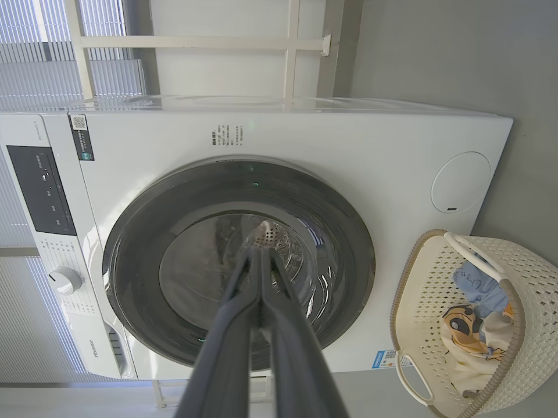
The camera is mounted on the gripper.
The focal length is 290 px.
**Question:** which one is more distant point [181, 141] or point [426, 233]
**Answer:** point [426, 233]

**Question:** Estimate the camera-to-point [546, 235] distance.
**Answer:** ~441 millimetres

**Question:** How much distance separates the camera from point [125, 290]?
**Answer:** ~464 millimetres

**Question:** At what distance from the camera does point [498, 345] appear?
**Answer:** ~465 millimetres

